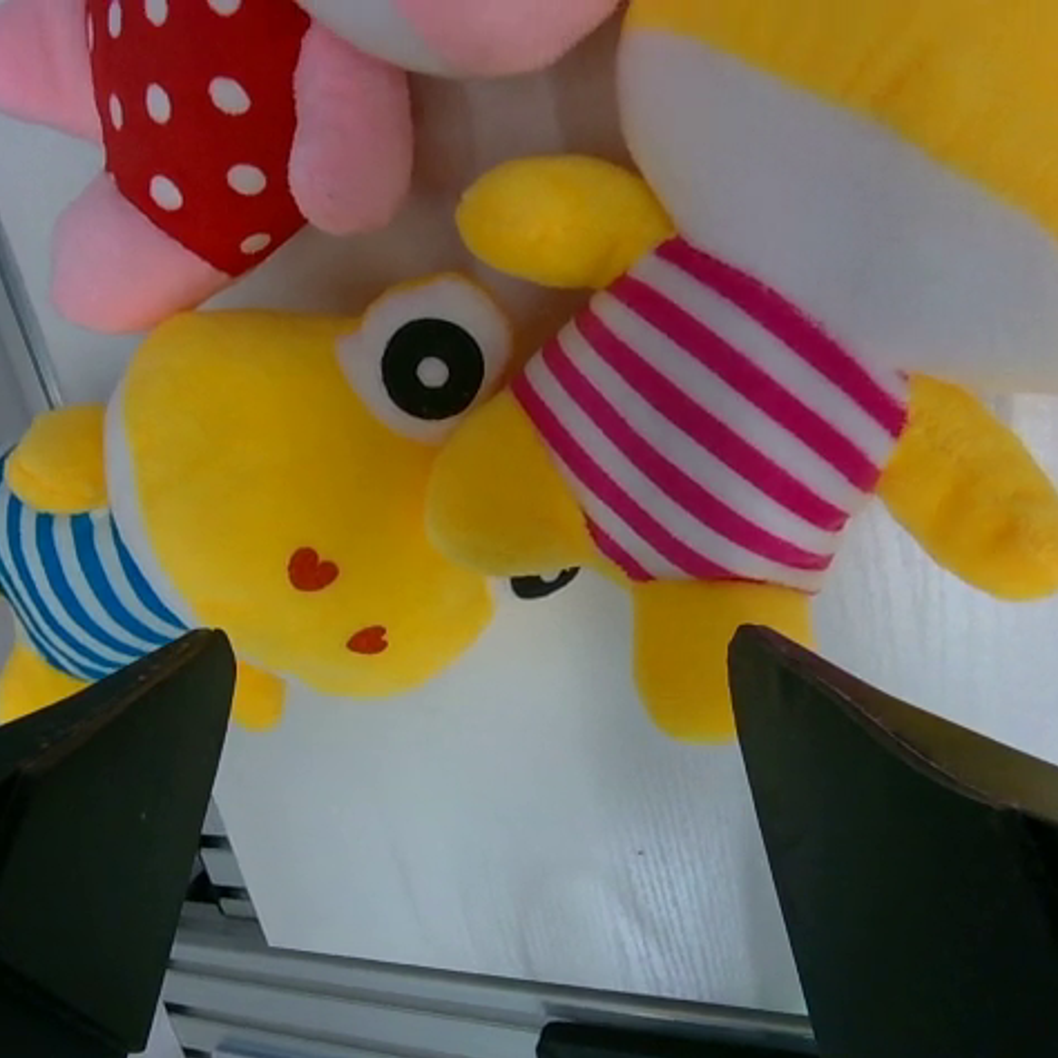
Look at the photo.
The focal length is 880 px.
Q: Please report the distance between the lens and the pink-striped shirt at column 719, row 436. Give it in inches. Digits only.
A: 6.7
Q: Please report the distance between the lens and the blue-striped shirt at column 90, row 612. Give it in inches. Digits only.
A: 10.0
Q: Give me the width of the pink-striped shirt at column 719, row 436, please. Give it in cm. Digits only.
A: 7.2
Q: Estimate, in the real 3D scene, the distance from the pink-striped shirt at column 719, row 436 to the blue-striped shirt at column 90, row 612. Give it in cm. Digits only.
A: 18.5
